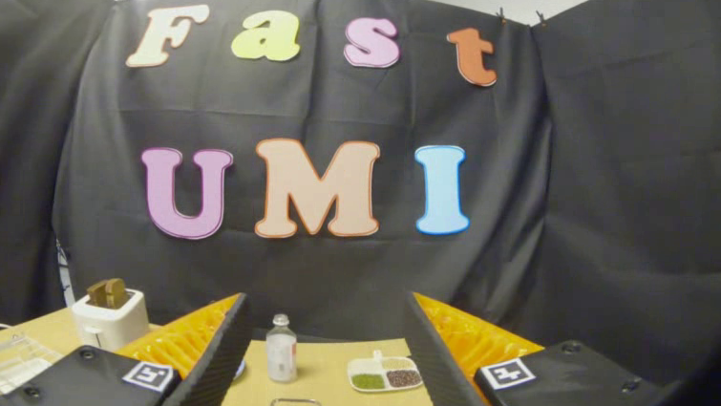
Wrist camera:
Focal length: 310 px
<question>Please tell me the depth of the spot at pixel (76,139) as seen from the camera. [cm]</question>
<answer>~74.9 centimetres</answer>
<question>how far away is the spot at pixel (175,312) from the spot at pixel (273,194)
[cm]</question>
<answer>~55.5 centimetres</answer>
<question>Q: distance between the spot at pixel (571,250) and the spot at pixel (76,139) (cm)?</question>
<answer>~176.4 centimetres</answer>
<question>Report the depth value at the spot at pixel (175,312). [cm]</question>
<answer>~81.5 centimetres</answer>
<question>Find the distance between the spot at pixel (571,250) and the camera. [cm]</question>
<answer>~85.6 centimetres</answer>
